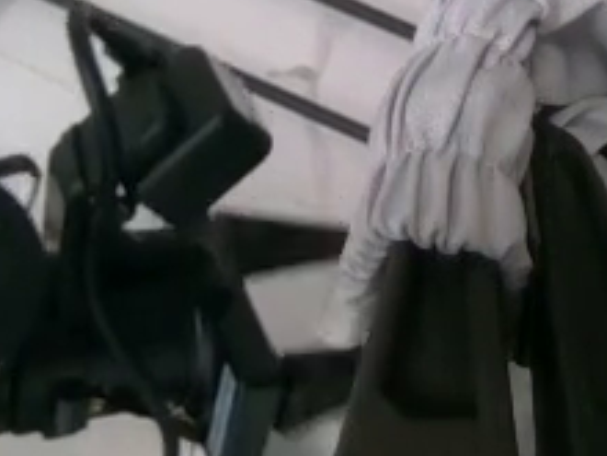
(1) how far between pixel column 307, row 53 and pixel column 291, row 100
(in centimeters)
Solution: approximately 6.5 cm
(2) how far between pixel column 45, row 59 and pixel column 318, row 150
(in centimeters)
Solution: approximately 34.6 cm
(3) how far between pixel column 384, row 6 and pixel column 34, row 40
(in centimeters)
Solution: approximately 42.2 cm
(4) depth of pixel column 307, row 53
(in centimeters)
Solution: approximately 107.1 cm
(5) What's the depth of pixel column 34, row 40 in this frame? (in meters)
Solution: approximately 1.102 m
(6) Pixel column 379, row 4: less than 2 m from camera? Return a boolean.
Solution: true
